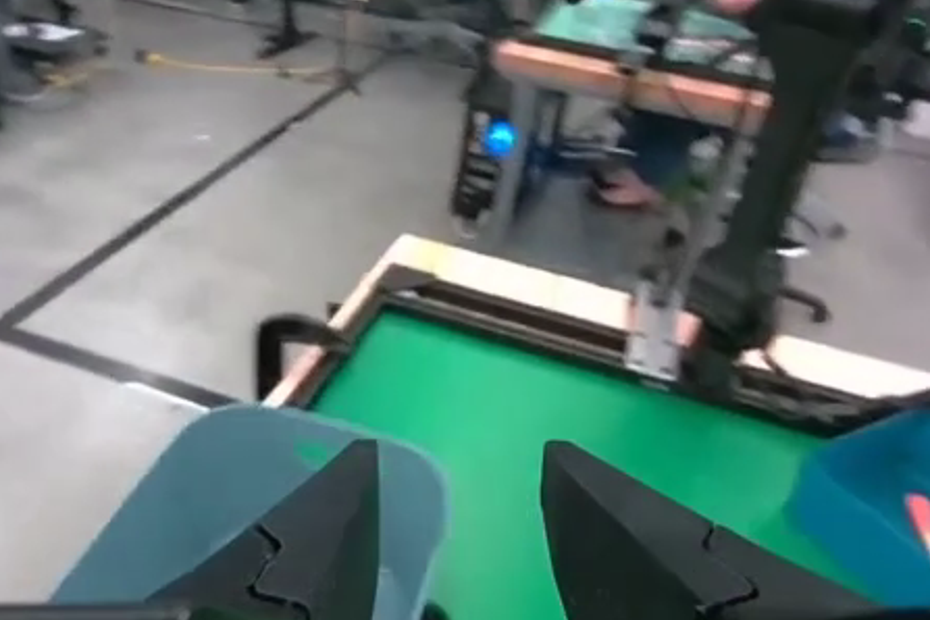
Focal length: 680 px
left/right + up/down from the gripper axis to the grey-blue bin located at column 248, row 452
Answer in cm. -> Left 11.8 centimetres / down 17.2 centimetres.
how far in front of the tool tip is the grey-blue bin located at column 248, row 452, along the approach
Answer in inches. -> Roughly 12.8 inches.
